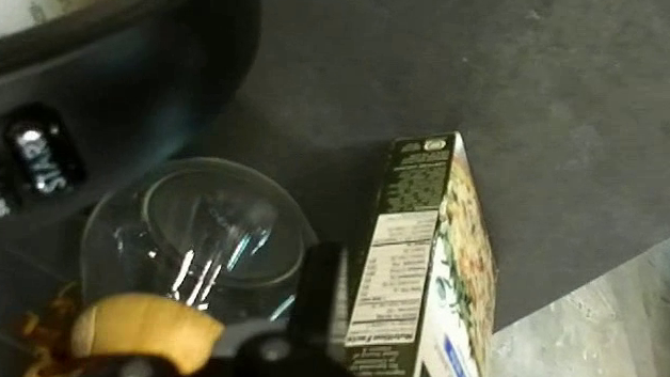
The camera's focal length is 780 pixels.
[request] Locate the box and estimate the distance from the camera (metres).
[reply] [415, 269], 0.32 metres
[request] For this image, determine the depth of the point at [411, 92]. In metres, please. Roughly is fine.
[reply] ~0.39 metres
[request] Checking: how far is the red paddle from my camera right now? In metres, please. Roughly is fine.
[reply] Not in the image
